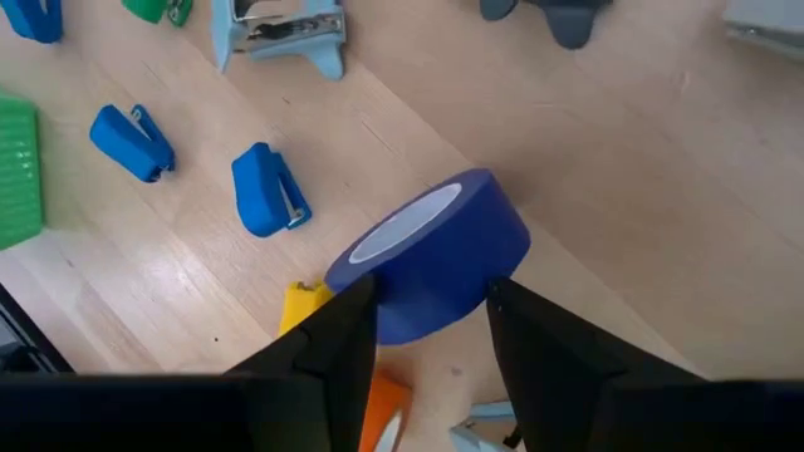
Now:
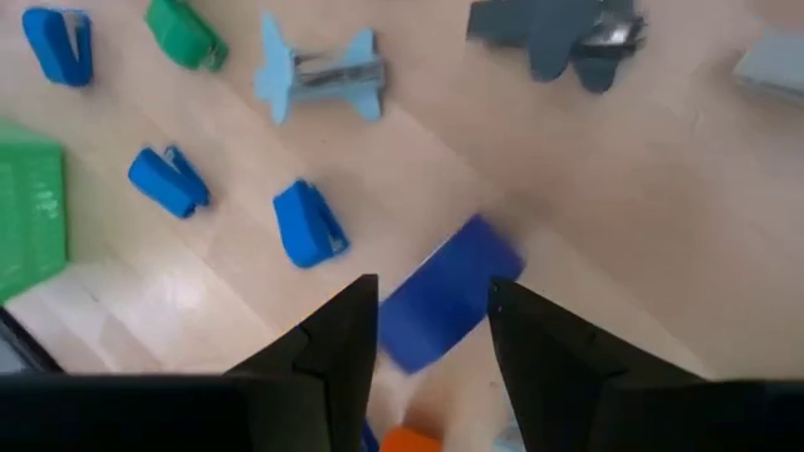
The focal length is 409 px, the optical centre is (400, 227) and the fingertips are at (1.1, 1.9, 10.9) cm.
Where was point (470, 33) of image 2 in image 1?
out of view
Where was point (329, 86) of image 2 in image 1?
[289, 39]
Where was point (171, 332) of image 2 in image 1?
[142, 301]
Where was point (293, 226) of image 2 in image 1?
[249, 192]
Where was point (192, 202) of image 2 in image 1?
[157, 166]
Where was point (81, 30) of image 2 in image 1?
out of view
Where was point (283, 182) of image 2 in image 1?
[244, 146]
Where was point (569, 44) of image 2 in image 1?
out of view
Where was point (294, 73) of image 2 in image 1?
[234, 15]
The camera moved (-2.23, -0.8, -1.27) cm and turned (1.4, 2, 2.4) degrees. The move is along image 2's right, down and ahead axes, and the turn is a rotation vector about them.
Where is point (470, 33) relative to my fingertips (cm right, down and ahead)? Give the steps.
Same point in image 1: out of view, so can't triangulate
Estimated depth: about 14.4 cm
Right of the camera = (x - centre x) * depth / focal length = (470 - 400) * 14.4 / 409 = 2.5 cm
Down from the camera = (y - centre y) * depth / focal length = (33 - 227) * 14.4 / 409 = -6.8 cm
From the fingertips = (right, down, depth) - fingertips = (2.5, -6.8, 14.4) - (1.1, 1.9, 10.9) = (1.4, -8.7, 3.5) cm
Between the fingers? no
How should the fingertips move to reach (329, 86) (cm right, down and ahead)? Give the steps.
Same point in image 1: (289, 39)
Lens distortion: small
Corrected for the turn = (289, 39) rotated by (-1.4, -2, -2.4) degrees = (267, 54)
Shift in x = 267 - 329 = -62 px
Pixels from centre = 267 - 400 = -133 px
Depth = (focal length * move right - pixels from centre * move ahead) / shift = (409 * (-2.23) - (-133) * (-1.27)) / (-62) = (-912.07 - 168.91) / (-62) = -1080.98 / (-62) = 17.4 cm
Right of the camera = (x - centre x) * depth / focal length = (329 - 400) * 17.4 / 409 = -3.0 cm
Down from the camera = (y - centre y) * depth / focal length = (86 - 227) * 17.4 / 409 = -6.0 cm
From the fingertips = (right, down, depth) - fingertips = (-3.0, -6.0, 17.4) - (1.1, 1.9, 10.9) = (-4.1, -7.9, 6.5) cm
Between the fingers? no
